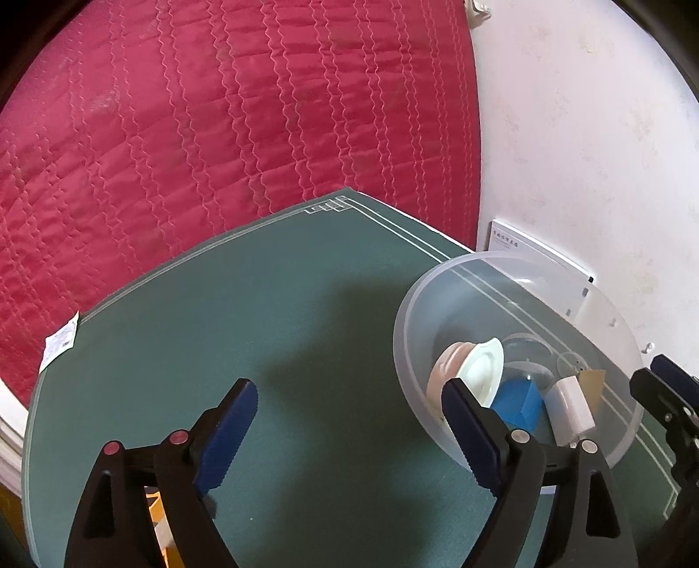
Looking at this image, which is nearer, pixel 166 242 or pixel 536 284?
pixel 536 284

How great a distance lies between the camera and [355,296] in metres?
0.275

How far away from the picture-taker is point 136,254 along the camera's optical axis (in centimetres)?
39.7

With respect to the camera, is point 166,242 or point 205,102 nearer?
point 205,102

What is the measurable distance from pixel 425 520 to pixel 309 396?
124 mm

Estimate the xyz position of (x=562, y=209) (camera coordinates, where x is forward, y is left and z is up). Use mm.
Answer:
(545, -592, 274)

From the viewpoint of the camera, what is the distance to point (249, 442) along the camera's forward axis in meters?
0.172

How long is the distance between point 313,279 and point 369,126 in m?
0.424

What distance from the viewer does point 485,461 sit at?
2.65 inches

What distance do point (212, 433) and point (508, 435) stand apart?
9.5 centimetres

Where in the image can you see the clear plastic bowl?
[437, 315]

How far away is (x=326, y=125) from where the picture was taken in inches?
18.08

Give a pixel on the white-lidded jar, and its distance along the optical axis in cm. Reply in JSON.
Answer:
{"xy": [474, 376], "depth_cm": 14.7}

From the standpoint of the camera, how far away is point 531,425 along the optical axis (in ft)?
0.466

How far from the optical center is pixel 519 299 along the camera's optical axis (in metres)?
0.238

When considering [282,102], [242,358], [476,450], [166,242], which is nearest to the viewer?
[476,450]

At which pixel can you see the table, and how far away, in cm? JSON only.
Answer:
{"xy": [262, 332], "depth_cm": 25.5}

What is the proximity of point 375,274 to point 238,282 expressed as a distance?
0.572 ft

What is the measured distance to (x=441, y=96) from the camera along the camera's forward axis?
51.2 centimetres

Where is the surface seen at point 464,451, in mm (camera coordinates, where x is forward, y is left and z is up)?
(84, -42, -54)
